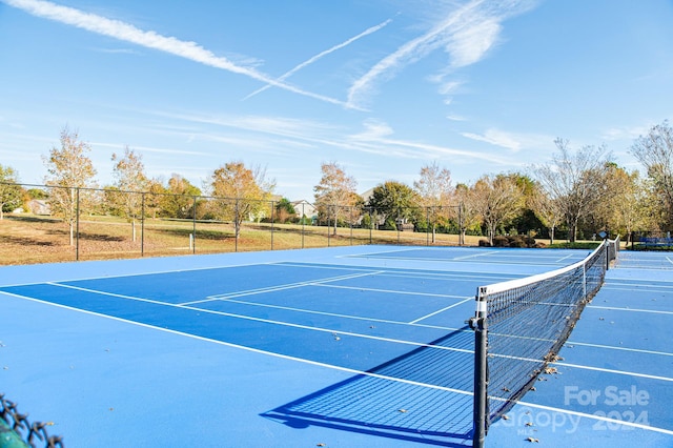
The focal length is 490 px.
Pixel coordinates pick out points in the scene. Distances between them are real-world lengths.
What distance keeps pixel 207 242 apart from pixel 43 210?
29032 mm

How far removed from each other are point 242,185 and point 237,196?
995mm

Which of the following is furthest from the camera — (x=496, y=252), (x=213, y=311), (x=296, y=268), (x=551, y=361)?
(x=496, y=252)

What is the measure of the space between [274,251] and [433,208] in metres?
15.7

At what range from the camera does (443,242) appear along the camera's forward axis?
4003cm

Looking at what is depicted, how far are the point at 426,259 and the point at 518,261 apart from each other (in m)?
4.27

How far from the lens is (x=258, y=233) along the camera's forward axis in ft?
122

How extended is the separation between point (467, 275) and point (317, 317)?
355 inches

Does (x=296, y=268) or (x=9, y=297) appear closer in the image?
(x=9, y=297)

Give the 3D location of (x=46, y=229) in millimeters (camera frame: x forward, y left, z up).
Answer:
(30016, 17922, -358)

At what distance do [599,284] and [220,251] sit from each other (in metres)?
18.9

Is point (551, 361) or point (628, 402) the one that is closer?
point (628, 402)

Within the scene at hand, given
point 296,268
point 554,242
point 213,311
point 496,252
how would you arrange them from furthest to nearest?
point 554,242 → point 496,252 → point 296,268 → point 213,311

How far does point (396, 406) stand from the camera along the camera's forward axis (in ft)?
15.2

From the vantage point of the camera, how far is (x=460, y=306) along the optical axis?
10.2 meters

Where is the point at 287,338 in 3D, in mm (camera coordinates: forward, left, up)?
(7277, 733, -1711)

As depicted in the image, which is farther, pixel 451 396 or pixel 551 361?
pixel 551 361

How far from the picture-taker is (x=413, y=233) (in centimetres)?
4438

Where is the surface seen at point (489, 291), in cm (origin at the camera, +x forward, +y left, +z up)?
(393, -124, -55)

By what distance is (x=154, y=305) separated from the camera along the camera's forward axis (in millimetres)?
10062

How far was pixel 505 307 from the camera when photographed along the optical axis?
480cm

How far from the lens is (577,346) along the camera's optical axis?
22.4ft

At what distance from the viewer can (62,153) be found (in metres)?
24.3
